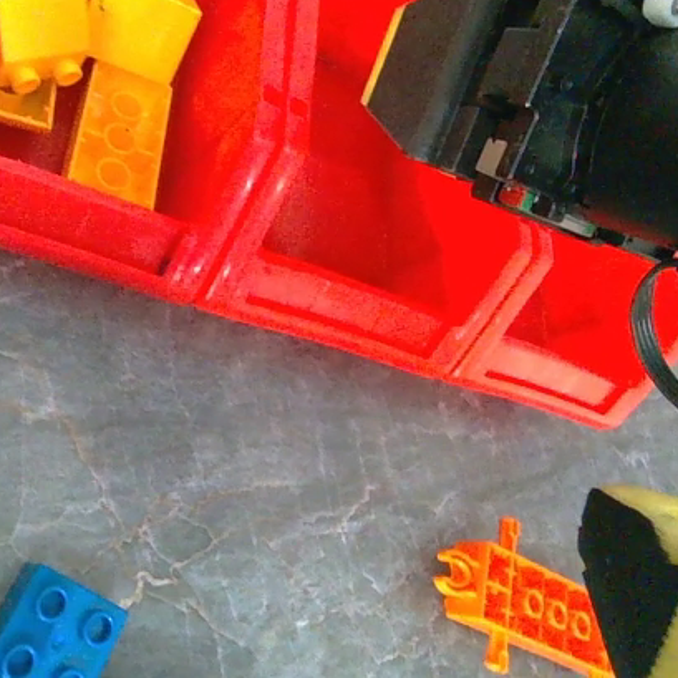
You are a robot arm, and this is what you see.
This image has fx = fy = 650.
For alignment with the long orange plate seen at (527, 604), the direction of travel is right.
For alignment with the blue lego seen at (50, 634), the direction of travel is left.
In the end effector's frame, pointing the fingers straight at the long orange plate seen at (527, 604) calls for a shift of 4.6 inches to the right and 6.8 inches down.
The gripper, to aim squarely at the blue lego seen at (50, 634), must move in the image down.
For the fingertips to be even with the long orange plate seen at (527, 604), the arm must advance 4.8 inches.
